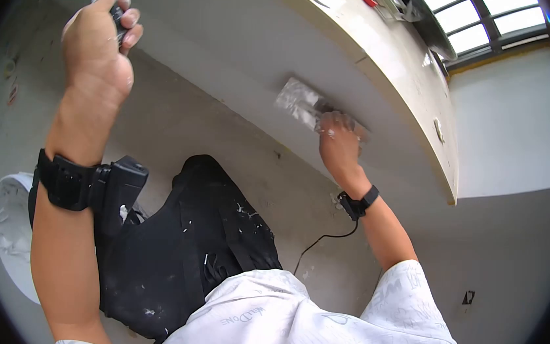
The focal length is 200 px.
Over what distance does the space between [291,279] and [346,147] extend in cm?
31.6

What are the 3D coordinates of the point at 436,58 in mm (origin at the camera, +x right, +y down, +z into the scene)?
(805, -548, 630)

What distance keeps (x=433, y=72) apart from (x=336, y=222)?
801mm

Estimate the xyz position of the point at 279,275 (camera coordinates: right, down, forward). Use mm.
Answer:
(9, 228, 403)

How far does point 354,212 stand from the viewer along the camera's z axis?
389 mm

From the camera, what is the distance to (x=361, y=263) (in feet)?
3.15

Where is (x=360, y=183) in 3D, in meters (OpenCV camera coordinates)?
(0.164, 0.023, 0.363)

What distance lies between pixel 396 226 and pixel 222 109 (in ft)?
2.07

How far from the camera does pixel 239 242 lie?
0.42m

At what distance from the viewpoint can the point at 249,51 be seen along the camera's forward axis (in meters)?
0.40

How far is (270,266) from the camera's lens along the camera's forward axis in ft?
1.38

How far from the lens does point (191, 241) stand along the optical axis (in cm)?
34.1

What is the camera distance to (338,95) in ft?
1.22

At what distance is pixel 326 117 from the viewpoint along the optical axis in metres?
0.39

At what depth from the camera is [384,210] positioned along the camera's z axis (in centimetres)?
34.1
